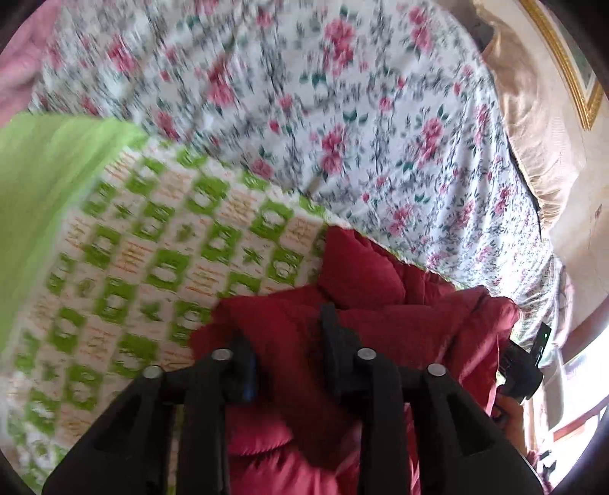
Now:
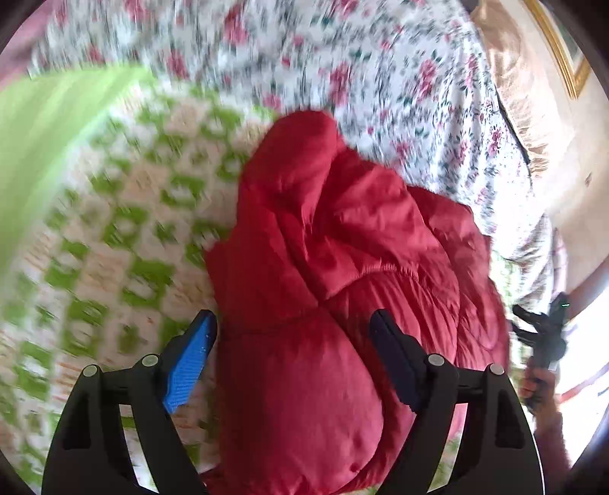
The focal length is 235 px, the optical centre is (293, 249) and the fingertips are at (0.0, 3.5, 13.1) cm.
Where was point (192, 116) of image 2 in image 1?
[179, 186]
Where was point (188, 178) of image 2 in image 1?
[173, 256]
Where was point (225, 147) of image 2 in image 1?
[211, 221]
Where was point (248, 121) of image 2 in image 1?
[235, 191]
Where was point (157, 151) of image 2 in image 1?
[144, 223]
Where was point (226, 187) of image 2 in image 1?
[209, 266]
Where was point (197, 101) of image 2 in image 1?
[184, 168]
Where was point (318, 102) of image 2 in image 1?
[310, 170]
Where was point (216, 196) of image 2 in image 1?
[199, 276]
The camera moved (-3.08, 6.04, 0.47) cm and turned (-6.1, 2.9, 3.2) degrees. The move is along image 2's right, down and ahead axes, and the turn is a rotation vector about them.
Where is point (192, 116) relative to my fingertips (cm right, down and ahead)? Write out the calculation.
Match in image 1: (179, 186)
Lens distortion: too large to triangulate
Estimated depth: about 21.4 cm
Right of the camera: about -11.3 cm
Down from the camera: about -14.8 cm
From the fingertips = (right, down, depth) - fingertips = (-11.3, -14.8, 21.4) - (0.0, 3.5, 13.1) = (-11.3, -18.3, 8.3) cm
Is that point where the fingertips would close? no
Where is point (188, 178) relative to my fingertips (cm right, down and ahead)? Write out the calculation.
Match in image 1: (173, 256)
Lens distortion: too large to triangulate
Estimated depth: about 20.8 cm
Right of the camera: about -10.4 cm
Down from the camera: about -7.0 cm
From the fingertips = (right, down, depth) - fingertips = (-10.4, -7.0, 20.8) - (0.0, 3.5, 13.1) = (-10.4, -10.5, 7.7) cm
Is that point where the fingertips would close? no
